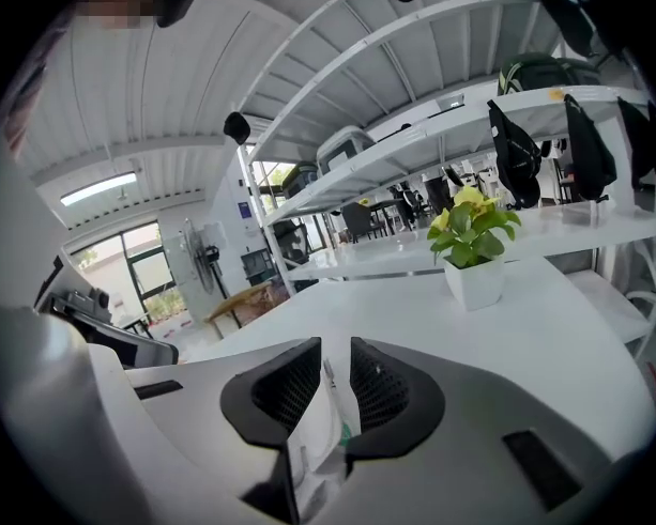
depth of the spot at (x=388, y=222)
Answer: around 207.0 cm
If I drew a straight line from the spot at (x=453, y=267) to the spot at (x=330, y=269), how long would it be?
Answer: around 59.7 cm
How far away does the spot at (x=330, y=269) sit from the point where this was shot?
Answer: around 75.3 cm
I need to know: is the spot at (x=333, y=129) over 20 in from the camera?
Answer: yes
